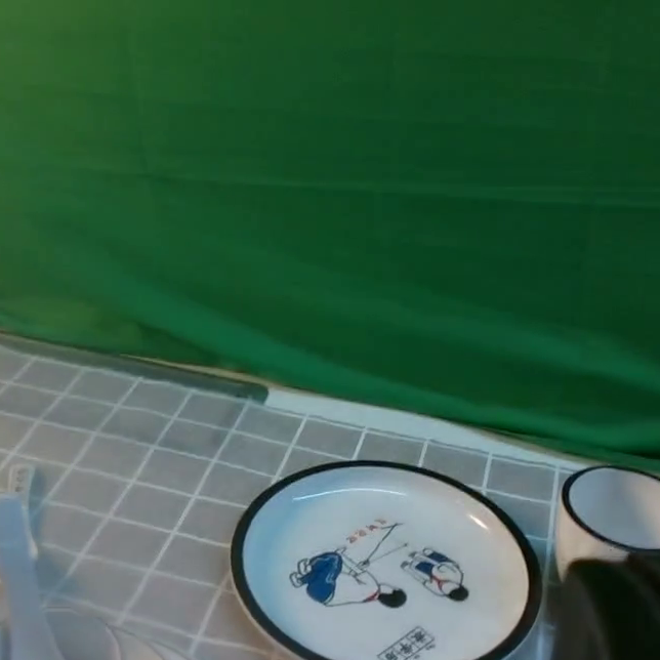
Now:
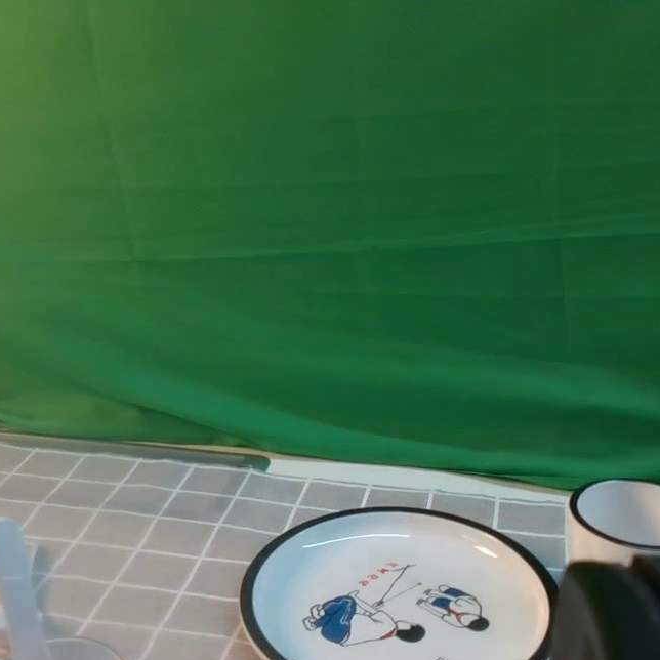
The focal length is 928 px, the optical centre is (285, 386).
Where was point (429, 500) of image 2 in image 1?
[423, 452]
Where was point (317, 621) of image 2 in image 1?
[303, 577]
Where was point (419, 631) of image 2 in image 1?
[401, 597]
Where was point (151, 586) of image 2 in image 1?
[144, 523]
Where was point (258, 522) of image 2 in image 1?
[253, 461]
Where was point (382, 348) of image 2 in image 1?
[393, 293]
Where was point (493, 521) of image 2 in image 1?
[483, 480]
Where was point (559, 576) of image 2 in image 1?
[542, 551]
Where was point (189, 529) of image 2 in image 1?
[184, 463]
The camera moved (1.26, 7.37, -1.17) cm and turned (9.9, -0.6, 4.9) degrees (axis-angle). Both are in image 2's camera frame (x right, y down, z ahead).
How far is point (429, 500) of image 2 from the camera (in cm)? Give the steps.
Same point in image 1: (423, 452)
Lens distortion: small
Without the rotation = (423, 452) rotated by (-9.9, 0.6, -4.9) degrees = (449, 604)
Shift in y = 604 − 500 = 104 px
Pixels from centre = 604 − 386 = 218 px
Depth = (focal length × move down − pixels from centre × move ahead) ÷ shift = (928 × 7.37 − 218 × (-1.17)) ÷ 104 = (6839.36 − (-255.06)) ÷ 104 = 7094.42 ÷ 104 = 68.2 cm
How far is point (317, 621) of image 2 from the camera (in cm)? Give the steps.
Same point in image 1: (303, 577)
Lens distortion: small
Without the rotation = (303, 577) rotated by (-9.9, 0.6, -4.9) degrees = (338, 749)
Shift in y = 749 − 621 = 128 px
Pixels from centre = 749 − 386 = 363 px
Depth = (focal length × move down − pixels from centre × move ahead) ÷ shift = (928 × 7.37 − 363 × (-1.17)) ÷ 128 = (6839.36 − (-424.71)) ÷ 128 = 7264.07 ÷ 128 = 56.8 cm
